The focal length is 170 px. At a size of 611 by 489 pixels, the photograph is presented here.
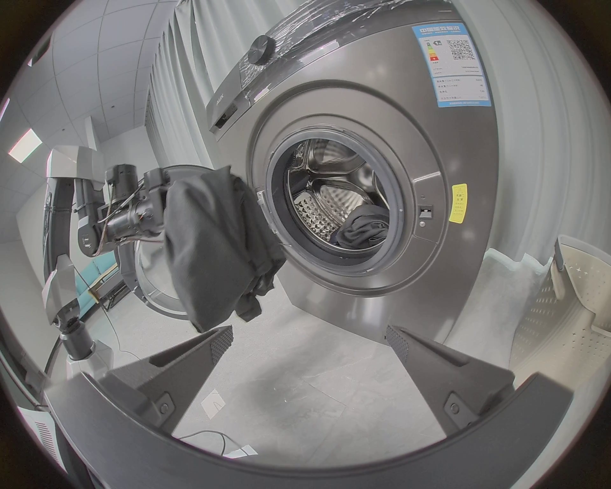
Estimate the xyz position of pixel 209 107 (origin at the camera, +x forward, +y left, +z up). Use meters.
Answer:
(0.352, 0.279, 0.397)

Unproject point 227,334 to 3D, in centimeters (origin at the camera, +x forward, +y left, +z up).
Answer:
(9.2, 5.0, -5.8)

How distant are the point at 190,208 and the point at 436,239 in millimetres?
343

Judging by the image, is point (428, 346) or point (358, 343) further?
point (358, 343)

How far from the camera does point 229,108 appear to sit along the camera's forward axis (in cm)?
30.4

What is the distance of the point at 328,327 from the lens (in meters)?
0.62

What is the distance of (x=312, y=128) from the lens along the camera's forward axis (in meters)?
0.25

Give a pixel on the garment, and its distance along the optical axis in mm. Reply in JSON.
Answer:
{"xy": [210, 248], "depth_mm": 169}

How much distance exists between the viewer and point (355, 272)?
15.01 inches

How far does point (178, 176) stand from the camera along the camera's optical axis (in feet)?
1.07

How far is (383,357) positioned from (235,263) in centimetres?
54.8

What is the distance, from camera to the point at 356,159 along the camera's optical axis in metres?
0.50

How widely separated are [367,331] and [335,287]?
200 mm

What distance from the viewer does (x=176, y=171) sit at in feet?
1.07

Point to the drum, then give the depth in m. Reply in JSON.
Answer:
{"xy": [331, 197], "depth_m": 0.656}

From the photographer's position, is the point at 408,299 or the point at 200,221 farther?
the point at 408,299

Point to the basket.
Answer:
(573,305)

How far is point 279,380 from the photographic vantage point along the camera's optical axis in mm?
473

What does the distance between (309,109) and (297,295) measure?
1.994 ft
